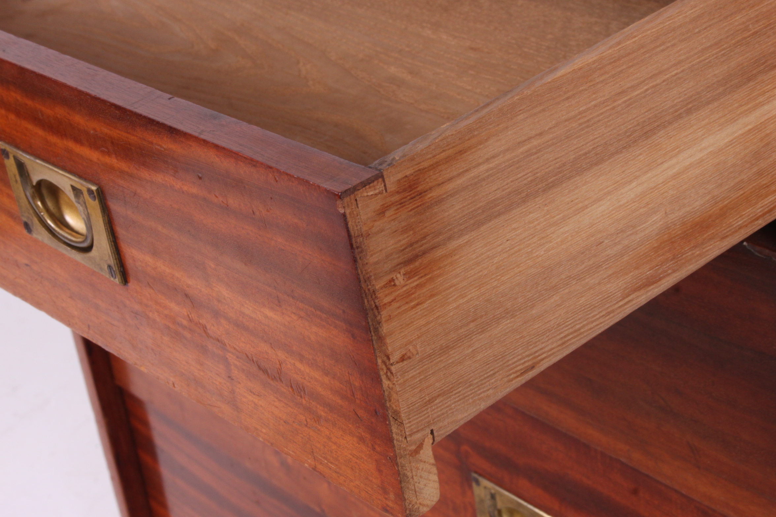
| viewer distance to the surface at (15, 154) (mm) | 711 |
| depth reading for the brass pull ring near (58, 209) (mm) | 719 |
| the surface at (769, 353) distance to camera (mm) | 787 |
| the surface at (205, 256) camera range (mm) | 619 |
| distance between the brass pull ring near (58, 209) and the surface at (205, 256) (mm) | 139 |
